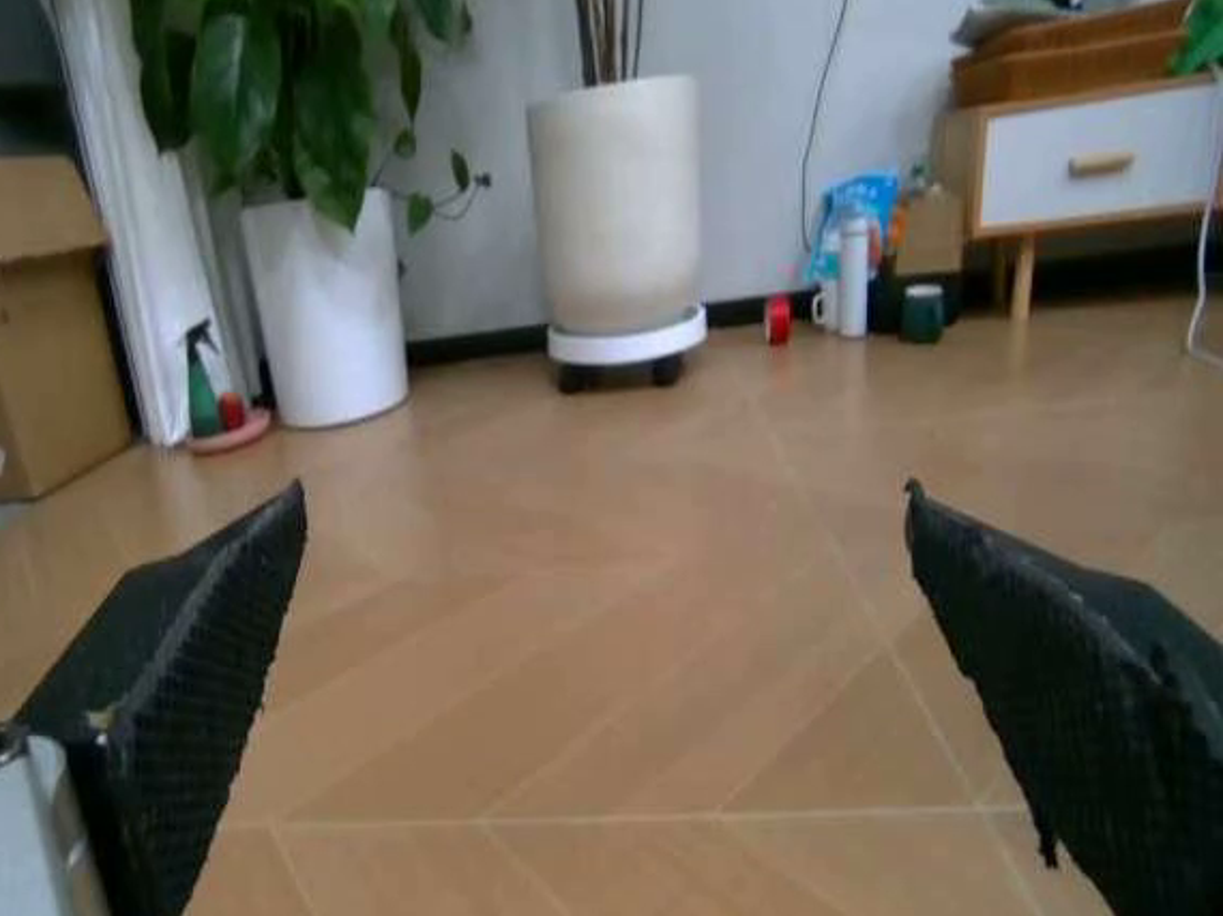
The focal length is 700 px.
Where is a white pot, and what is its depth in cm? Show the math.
Pixel: (325, 279)
Opposite edges: (260, 319), (397, 301)
Size in the image = sqrt((397 - 260)^2 + (319 - 301)^2) = 138 px
Physical size ≈ 34.0 cm
Distance = focal length * physical size / size in the image = 700 * 34.0 / 138 = 172.5 cm
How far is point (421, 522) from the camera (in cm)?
120.3
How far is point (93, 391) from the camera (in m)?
1.769
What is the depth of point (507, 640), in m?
0.862
